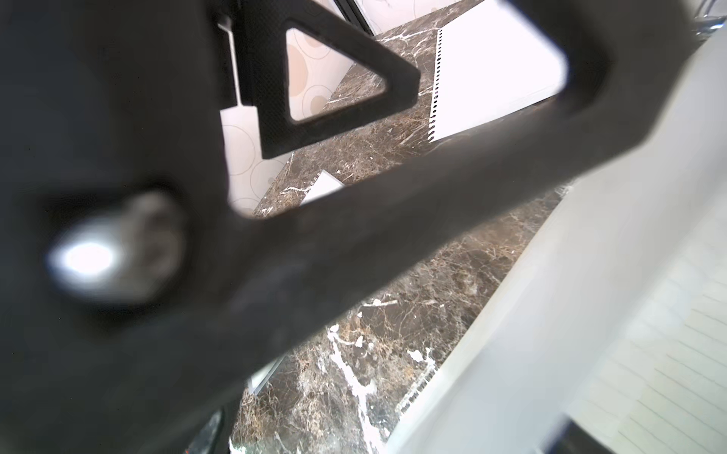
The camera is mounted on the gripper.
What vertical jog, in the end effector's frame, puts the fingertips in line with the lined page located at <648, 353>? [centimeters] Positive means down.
3.0
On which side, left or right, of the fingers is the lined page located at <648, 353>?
right
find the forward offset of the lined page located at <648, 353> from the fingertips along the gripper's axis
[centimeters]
3.1
